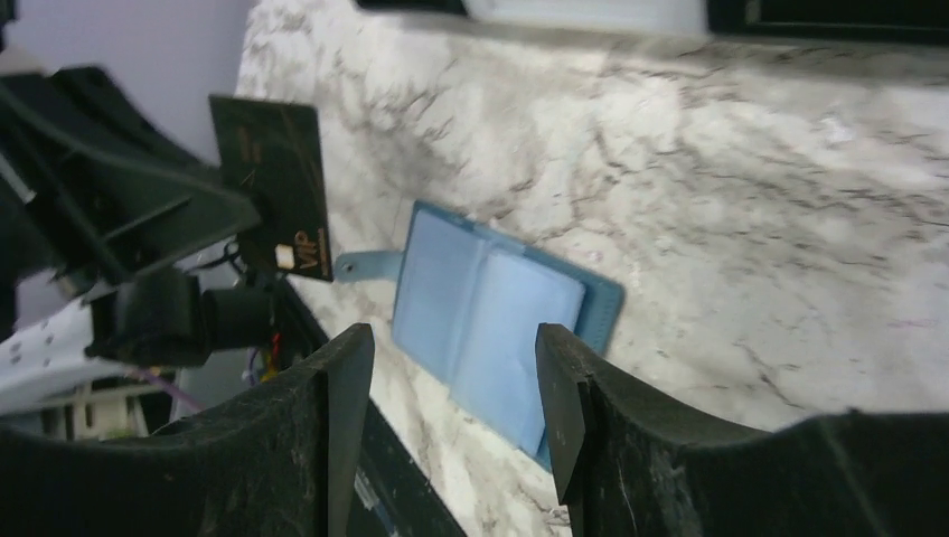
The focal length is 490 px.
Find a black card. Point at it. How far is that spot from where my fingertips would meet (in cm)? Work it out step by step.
Where the fingertips would meet: at (455, 331), depth ≈ 14.9 cm
Black card: at (268, 131), depth ≈ 20.5 cm
Ahead = object depth - fingertip depth = 20.5 - 14.9 = 5.6 cm
Right of the fingertips ≈ -8.2 cm
Down from the fingertips ≈ -7.8 cm
Distance = √(ahead² + right² + down²) = √(5.6² + (-8.2)² + (-7.8)²) = 12.6 cm
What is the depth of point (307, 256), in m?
0.23
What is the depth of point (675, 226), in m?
0.20
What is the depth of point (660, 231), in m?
0.20
